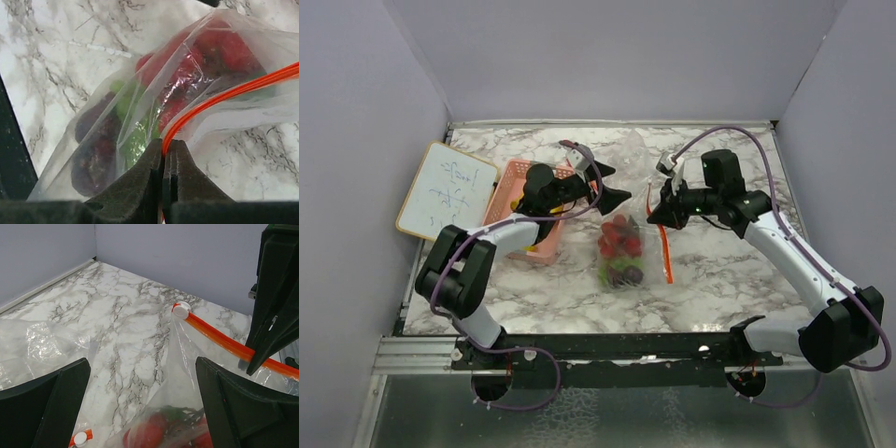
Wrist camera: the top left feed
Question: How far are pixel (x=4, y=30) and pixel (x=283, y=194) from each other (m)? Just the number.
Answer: 0.416

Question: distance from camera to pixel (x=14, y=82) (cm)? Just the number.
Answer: 43.8

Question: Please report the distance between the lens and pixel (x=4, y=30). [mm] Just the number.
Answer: 455

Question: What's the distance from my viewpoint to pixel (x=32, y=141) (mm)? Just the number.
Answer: 416

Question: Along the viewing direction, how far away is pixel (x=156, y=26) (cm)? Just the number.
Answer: 38.1

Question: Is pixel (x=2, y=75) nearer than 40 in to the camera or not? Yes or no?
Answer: yes

